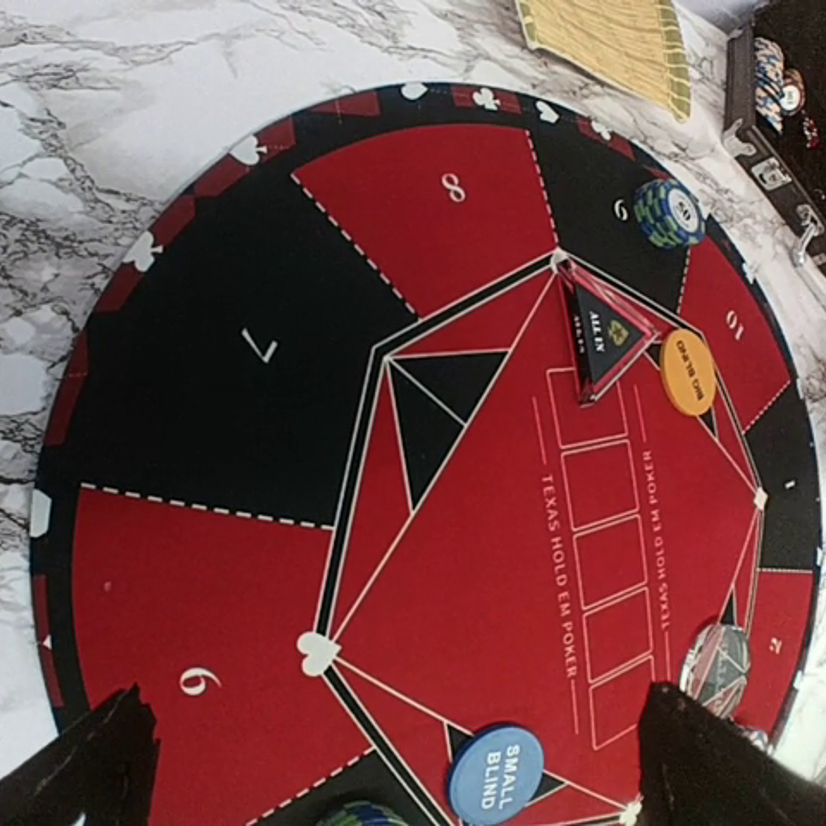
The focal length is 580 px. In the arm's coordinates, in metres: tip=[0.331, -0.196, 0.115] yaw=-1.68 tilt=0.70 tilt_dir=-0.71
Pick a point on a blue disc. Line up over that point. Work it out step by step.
Blue disc: pixel (494, 775)
Where the gripper would land: (264, 619)
Error right in the image: about 0.093 m
Error up in the image: about -0.079 m
Image right, in the arm's axes = (cos(yaw), sin(yaw)) = (cos(-1.68), sin(-1.68)) = (-0.109, -0.994)
Image up, in the arm's axes = (-sin(yaw), cos(yaw)) = (0.994, -0.109)
Move = error right * image right + error up * image up = 0.093 * (-0.109, -0.994) + (-0.079) * (0.994, -0.109) = (-0.089, -0.084) m
New position = tip + move = (0.331, -0.196) + (-0.089, -0.084) = (0.242, -0.280) m
Distance to move = sqrt((-0.089)^2 + (-0.084)^2) = 0.122 m
Lined up before the move (within 0.02 m)? 0.122 >= 0.02, so no
